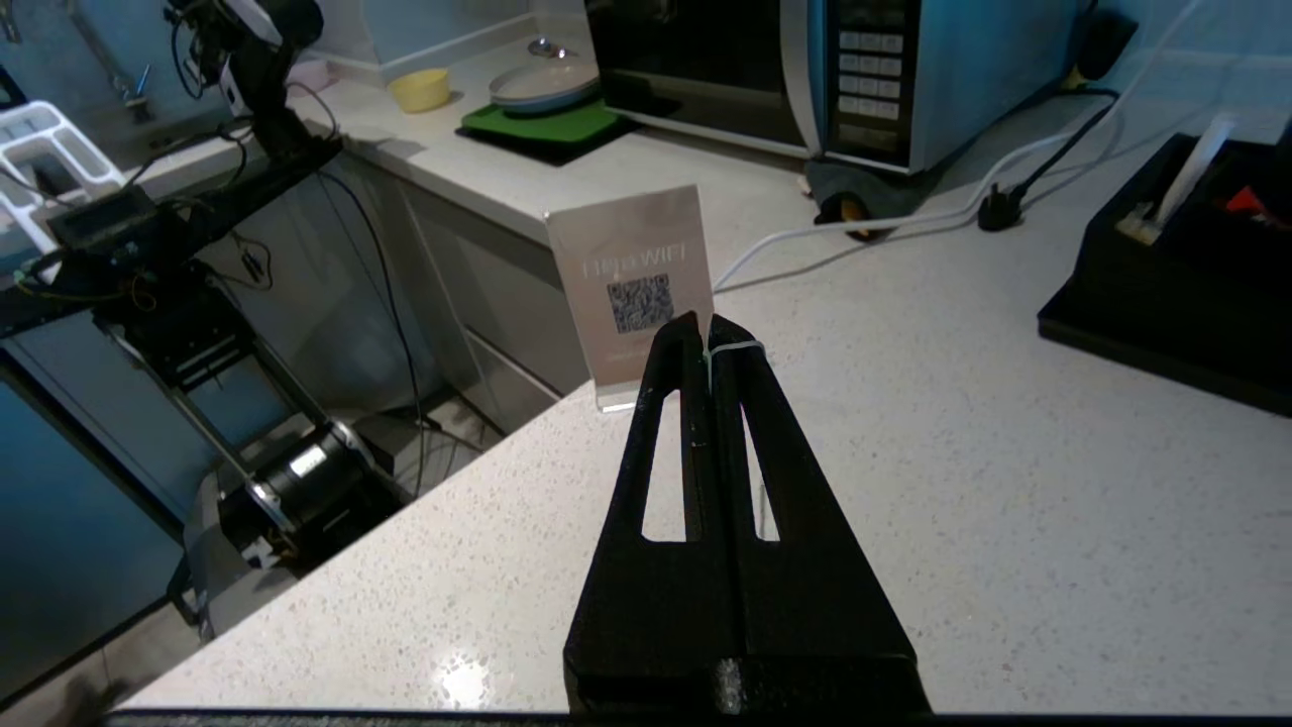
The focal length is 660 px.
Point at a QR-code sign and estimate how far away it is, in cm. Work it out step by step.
Position in the image: (639, 296)
Edges: (612, 309), (671, 298)
Apparent size = sqrt((671 - 612)^2 + (309 - 298)^2) = 60 px
Physical size ≈ 4.0 cm
Depth = focal length * physical size / apparent size = 660 * 4.0 / 60 = 44.0 cm
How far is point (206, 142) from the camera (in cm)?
125.1
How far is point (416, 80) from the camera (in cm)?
114.2
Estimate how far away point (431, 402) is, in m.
1.76
